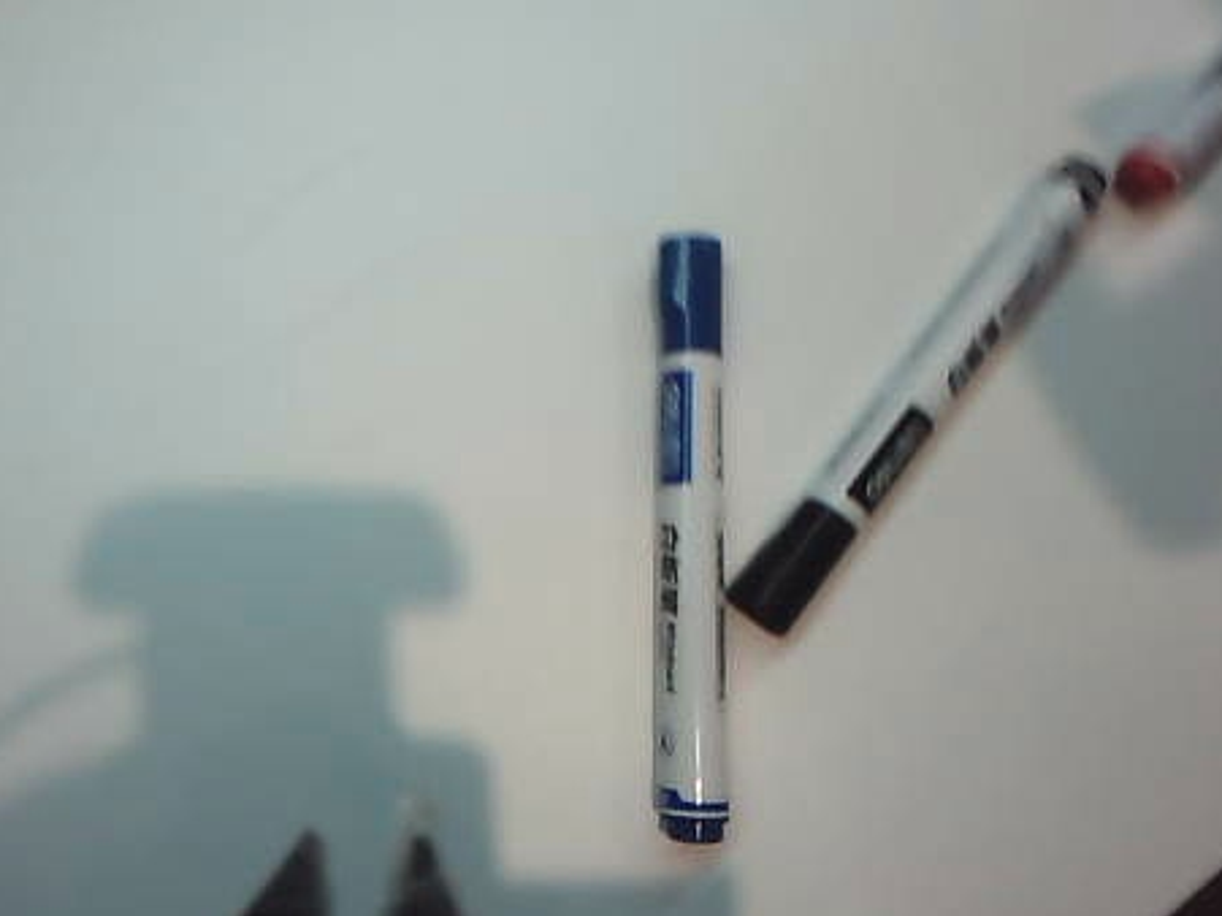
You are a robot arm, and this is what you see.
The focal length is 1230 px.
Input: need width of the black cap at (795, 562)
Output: approximately 16 mm
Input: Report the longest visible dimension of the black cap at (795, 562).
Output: approximately 32 mm
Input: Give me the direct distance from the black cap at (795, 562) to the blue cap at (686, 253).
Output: approximately 80 mm
